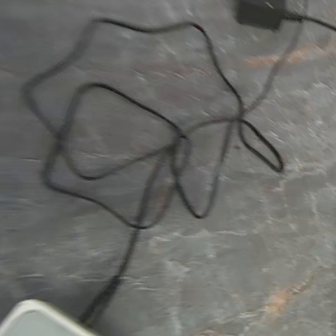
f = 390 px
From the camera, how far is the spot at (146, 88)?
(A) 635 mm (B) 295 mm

(B) 295 mm

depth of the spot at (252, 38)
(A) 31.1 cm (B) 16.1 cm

(A) 31.1 cm

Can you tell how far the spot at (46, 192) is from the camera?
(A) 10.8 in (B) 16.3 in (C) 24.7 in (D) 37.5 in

(A) 10.8 in

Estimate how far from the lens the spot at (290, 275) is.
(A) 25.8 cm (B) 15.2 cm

(A) 25.8 cm

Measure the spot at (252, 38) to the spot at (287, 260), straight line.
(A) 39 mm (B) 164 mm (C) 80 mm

(B) 164 mm

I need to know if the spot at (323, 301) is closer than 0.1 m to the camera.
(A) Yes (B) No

(B) No

